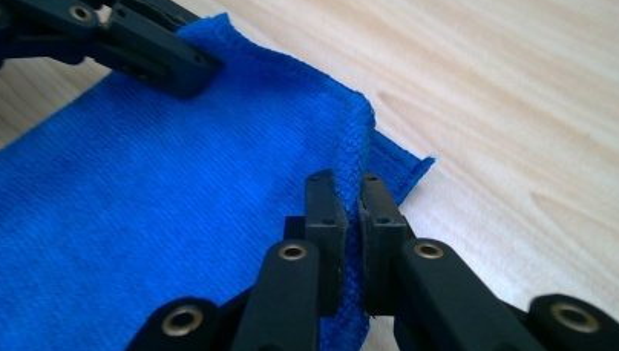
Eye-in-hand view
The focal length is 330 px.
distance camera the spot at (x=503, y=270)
117 mm
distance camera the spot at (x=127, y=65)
106 mm
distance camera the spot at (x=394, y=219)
75 mm
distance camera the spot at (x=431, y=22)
176 mm
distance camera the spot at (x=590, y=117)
146 mm
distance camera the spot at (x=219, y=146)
129 mm
